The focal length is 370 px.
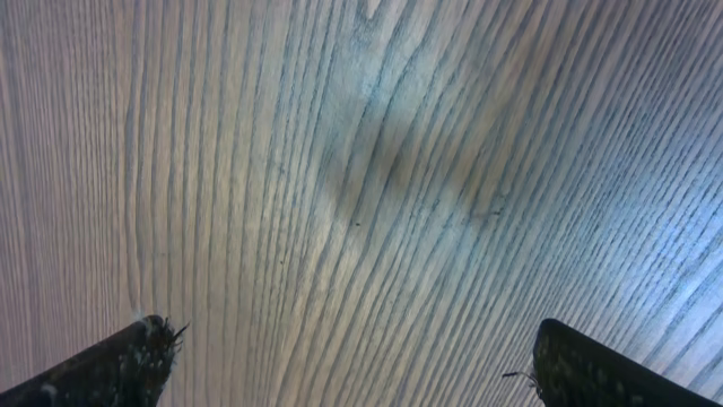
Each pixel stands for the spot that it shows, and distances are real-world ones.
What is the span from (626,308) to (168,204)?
0.780 ft

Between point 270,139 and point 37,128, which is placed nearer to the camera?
point 270,139

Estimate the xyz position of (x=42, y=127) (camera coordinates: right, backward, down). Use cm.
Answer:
(-19.1, -22.0, -4.5)

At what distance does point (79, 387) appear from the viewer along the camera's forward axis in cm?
6.3

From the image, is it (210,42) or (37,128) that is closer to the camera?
(210,42)

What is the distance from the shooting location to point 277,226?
0.196 m

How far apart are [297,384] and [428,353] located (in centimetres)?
9.0

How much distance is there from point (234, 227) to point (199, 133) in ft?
0.175

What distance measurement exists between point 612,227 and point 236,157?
176 millimetres

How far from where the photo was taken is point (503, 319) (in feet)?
0.580

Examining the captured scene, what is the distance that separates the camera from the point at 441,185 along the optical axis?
0.165m

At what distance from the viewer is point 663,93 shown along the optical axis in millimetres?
132

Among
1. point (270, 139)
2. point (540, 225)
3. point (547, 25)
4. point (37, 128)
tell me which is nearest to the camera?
point (547, 25)

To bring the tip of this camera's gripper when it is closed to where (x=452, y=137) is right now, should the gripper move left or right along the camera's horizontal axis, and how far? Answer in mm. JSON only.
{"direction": "right", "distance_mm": 41}

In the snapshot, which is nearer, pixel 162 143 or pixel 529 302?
pixel 529 302

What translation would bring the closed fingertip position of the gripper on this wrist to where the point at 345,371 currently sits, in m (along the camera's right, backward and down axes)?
(-0.008, -0.120, 0.065)

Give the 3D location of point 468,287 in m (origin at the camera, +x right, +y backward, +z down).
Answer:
(0.053, -0.177, 0.041)

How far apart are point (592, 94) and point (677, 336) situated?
0.112 meters

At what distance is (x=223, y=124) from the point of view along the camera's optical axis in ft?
0.608

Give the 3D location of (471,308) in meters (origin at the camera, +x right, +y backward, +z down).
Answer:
(0.056, -0.180, 0.052)

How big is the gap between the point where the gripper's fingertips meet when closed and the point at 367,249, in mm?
91

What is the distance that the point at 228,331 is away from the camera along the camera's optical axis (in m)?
0.231

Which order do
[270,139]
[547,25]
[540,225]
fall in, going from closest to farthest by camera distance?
[547,25], [540,225], [270,139]

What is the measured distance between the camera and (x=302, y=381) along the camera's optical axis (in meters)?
0.227

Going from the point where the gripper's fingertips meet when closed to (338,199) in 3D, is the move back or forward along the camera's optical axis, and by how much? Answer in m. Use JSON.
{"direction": "forward", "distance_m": 0.086}

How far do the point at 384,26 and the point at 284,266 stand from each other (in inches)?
5.13

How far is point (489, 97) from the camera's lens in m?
0.148
